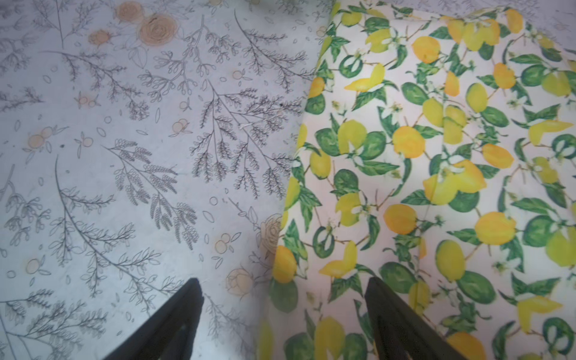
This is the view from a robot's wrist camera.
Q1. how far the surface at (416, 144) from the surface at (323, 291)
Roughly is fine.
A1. Around 0.12 m, point to point.

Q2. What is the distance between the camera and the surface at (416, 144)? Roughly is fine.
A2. The camera is 0.15 m from the surface at (416, 144).

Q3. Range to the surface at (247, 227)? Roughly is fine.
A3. It's 0.15 m away.

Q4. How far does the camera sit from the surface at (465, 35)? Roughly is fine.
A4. Depth: 0.17 m.

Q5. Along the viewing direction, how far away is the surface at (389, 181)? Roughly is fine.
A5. Depth: 0.15 m.

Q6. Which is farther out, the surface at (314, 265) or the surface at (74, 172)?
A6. The surface at (74, 172) lies farther out.

